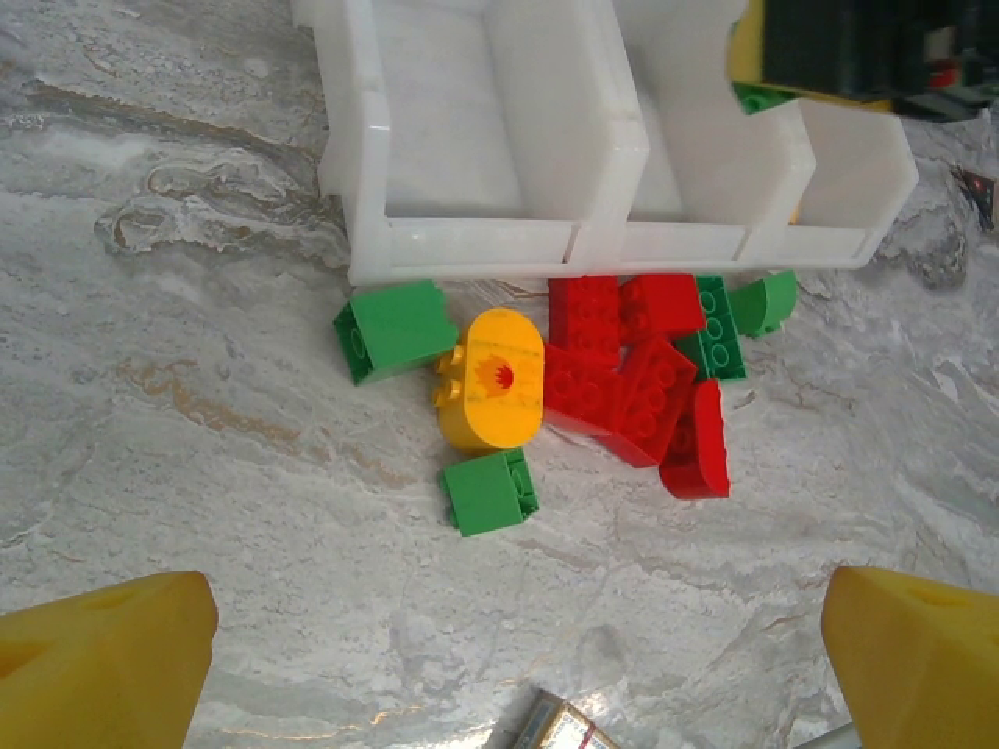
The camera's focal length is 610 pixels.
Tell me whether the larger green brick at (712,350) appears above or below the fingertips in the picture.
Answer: above
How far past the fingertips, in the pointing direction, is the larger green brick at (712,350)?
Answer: 9.6 inches
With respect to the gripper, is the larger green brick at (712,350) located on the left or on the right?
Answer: right
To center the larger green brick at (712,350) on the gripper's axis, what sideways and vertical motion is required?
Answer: right 4.3 inches, down 2.4 inches
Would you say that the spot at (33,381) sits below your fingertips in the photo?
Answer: no
